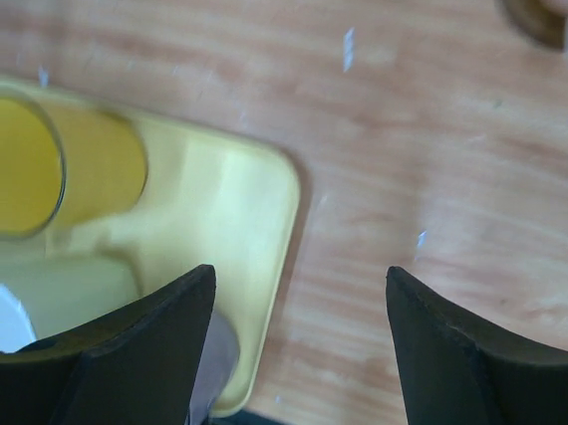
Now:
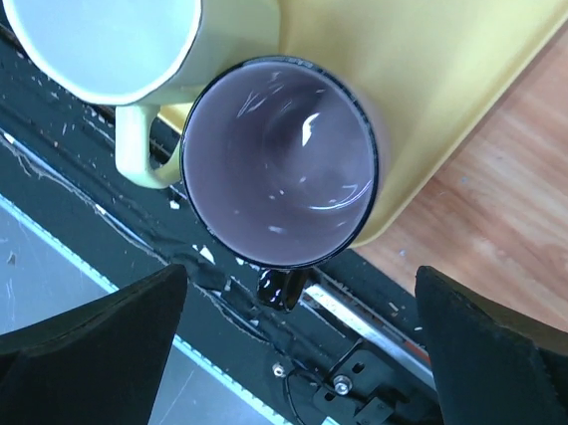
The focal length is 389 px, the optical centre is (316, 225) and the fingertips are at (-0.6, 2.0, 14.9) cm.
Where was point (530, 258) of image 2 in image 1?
[362, 372]
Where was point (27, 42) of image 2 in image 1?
out of view
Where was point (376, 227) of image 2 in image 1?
[246, 389]
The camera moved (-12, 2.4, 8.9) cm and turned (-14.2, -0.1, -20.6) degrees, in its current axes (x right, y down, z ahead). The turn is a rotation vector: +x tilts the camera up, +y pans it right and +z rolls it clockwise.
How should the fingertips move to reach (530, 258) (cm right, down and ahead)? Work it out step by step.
Match in image 1: (362, 372)
Lens distortion: small
Corrected for the turn = (362, 372) rotated by (14.2, 0.1, 20.6) degrees = (325, 278)
Shift in x = 325 - 530 = -205 px
Pixels from centre = 325 - 316 = 9 px
Depth = (focal length × move right - pixels from centre × move ahead) / shift = (389 × (-12) - 9 × 8.9) / (-205) = (-4668 - 80.1) / (-205) = -4748.1 / (-205) = 23.2 cm
Right of the camera = (x - centre x) × depth / focal length = (530 - 316) × 23.2 / 389 = 12.8 cm
Down from the camera = (y - centre y) × depth / focal length = (258 - 225) × 23.2 / 389 = 2.0 cm
From the fingertips = (right, down, depth) - fingertips = (12.8, 2.0, 23.2) - (-0.6, 2.0, 14.9) = (13.4, 0.0, 8.3) cm
Would the fingertips close on that exact spot? no
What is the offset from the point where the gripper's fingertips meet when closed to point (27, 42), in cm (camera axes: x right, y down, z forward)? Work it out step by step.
Match in image 1: out of view, so can't triangulate
Depth ≈ 14.3 cm
Right of the camera ≈ -10.8 cm
Down from the camera ≈ -6.8 cm
From the fingertips = (right, down, depth) - fingertips = (-10.8, -6.8, 14.3) - (-0.6, 2.0, 14.9) = (-10.2, -8.8, -0.6) cm
Would the fingertips close on that exact spot? no
